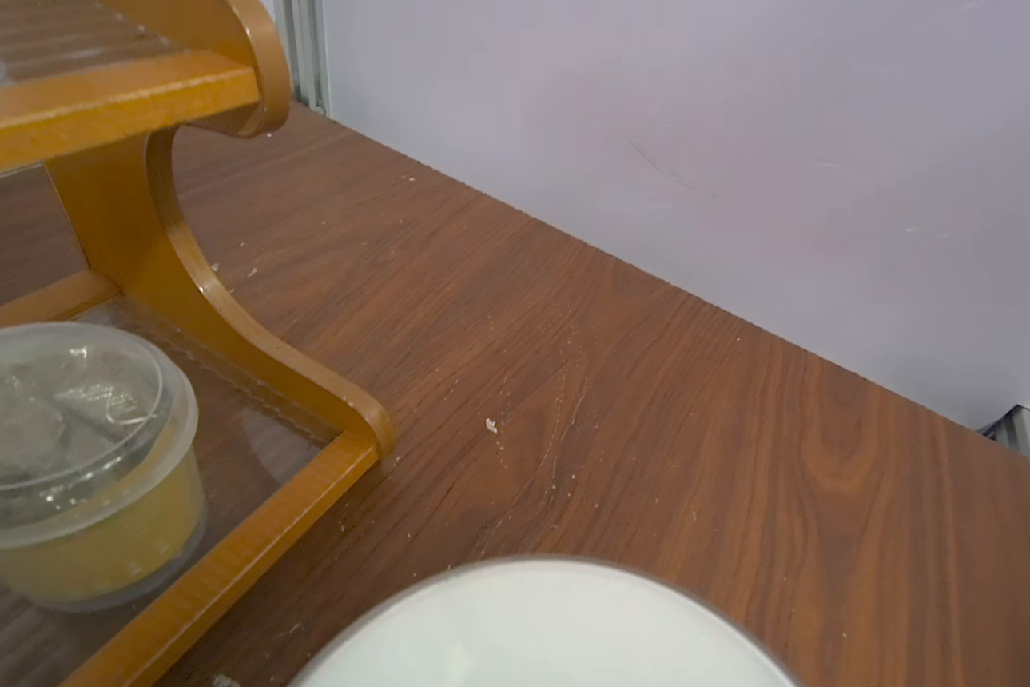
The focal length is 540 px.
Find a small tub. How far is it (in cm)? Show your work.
Pixel: (25, 441)
Endpoints: (15, 327), (37, 603)
Apparent size = sqrt((37 - 15)^2 + (603 - 327)^2) = 277 px
Physical size ≈ 8.5 cm
Distance from the camera = focal length * physical size / apparent size = 540 * 8.5 / 277 = 16.6 cm
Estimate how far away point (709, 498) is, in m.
0.301
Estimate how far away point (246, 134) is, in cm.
16.3
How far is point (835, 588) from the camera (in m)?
0.281
